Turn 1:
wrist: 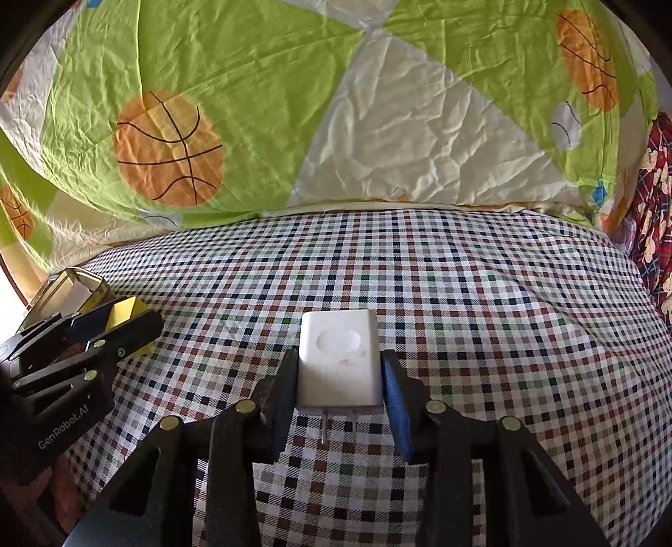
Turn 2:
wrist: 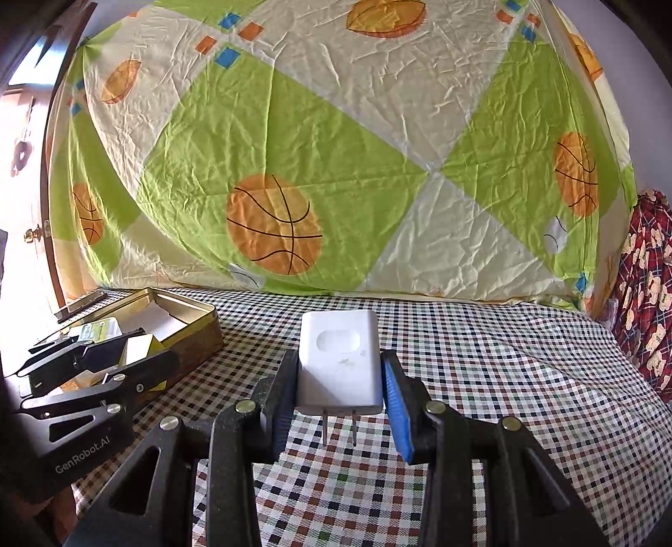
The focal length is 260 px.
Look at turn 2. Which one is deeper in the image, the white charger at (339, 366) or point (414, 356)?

Point (414, 356).

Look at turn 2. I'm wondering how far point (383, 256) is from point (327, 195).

120 mm.

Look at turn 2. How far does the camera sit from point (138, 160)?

359 mm.

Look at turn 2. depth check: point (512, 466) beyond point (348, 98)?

No.

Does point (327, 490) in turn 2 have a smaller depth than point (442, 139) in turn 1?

Yes.

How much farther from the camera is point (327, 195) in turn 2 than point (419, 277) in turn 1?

158 mm.

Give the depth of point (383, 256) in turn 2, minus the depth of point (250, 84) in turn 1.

192 mm.

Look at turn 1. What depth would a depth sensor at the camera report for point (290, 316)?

190 mm.

